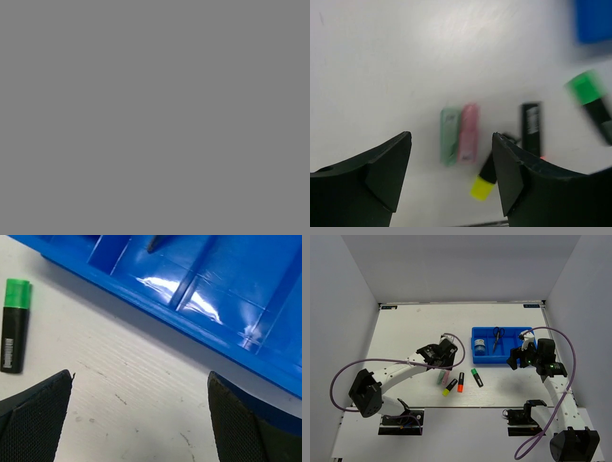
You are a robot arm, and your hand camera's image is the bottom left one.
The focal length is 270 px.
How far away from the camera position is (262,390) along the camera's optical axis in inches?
10.71

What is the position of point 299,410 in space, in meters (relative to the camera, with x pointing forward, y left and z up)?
(0.268, -0.149, -0.062)

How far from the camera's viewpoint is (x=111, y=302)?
29.4 centimetres

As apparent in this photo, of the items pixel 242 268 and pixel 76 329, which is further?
pixel 76 329

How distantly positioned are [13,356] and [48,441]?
8.25 inches

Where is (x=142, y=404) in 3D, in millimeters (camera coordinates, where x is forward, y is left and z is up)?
(287, 9, -59)

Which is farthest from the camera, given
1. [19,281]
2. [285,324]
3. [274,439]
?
[19,281]

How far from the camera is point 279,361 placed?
26.8 centimetres

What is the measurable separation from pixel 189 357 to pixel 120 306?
93 mm

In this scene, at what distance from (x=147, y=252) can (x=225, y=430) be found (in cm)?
22.4

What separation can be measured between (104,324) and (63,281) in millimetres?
69

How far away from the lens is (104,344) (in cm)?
29.4

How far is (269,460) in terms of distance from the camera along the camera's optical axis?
7.3 cm

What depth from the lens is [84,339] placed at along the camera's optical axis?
0.972ft

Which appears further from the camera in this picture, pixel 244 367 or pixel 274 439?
pixel 244 367

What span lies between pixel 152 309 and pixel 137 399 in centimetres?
11.9

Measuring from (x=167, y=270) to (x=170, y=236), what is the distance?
0.037 m

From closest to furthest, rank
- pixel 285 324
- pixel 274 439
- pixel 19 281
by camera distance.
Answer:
pixel 274 439 → pixel 285 324 → pixel 19 281

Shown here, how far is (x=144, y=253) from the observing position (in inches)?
11.32

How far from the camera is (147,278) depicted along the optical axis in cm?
28.6

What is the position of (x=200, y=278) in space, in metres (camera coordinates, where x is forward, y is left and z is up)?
(0.281, -0.051, 0.074)

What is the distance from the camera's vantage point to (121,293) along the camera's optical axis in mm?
207

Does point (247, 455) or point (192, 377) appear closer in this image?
point (247, 455)
